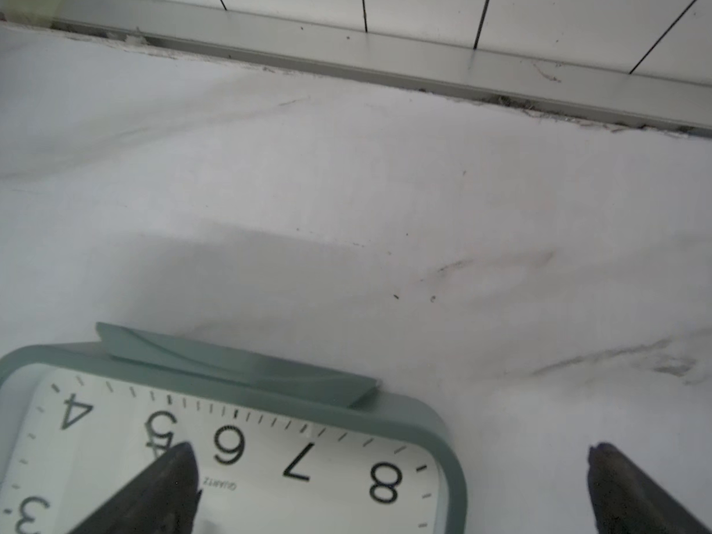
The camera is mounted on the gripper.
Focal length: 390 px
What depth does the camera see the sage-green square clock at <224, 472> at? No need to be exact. It's 13 cm away.
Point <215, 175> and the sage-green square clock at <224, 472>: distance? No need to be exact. Roughly 11 cm in a straight line.
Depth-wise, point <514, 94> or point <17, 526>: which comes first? Point <17, 526> is closer.
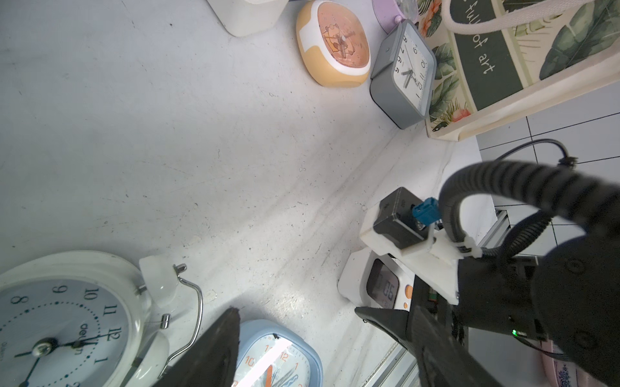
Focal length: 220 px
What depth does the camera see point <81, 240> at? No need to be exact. It's 15 cm away.
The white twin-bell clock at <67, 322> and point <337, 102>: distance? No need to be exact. Roughly 30 cm in a straight line.
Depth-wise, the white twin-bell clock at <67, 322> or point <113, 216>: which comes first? The white twin-bell clock at <67, 322> is closer.
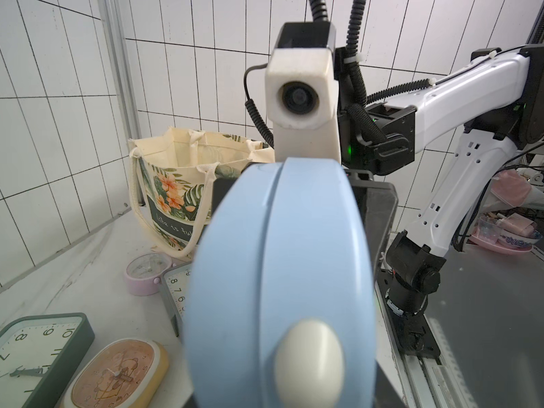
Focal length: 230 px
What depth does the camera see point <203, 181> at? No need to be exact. It's 38 cm away.
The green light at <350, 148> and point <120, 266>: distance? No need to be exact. Roughly 52 cm in a straight line.
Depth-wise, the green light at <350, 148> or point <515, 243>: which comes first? The green light at <350, 148> is closer.
